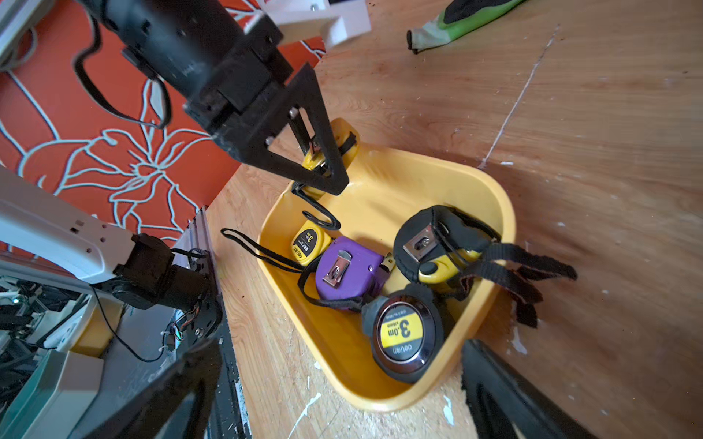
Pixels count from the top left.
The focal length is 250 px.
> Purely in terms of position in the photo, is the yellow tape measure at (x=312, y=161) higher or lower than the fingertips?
The yellow tape measure at (x=312, y=161) is higher in the photo.
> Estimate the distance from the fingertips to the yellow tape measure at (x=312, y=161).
The gap is 6.0 inches.
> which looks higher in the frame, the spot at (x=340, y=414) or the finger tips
In the frame, the finger tips appear higher than the spot at (x=340, y=414).
